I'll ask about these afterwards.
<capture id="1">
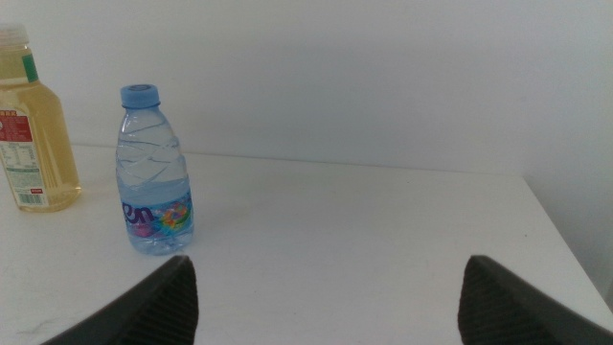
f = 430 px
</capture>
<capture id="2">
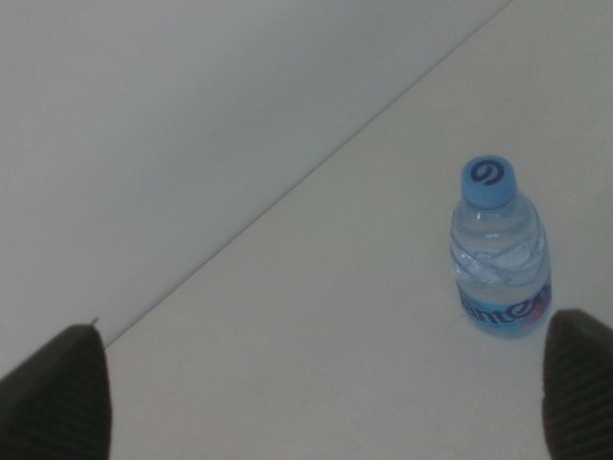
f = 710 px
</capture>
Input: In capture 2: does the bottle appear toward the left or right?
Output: right
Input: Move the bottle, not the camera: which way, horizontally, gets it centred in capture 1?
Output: right
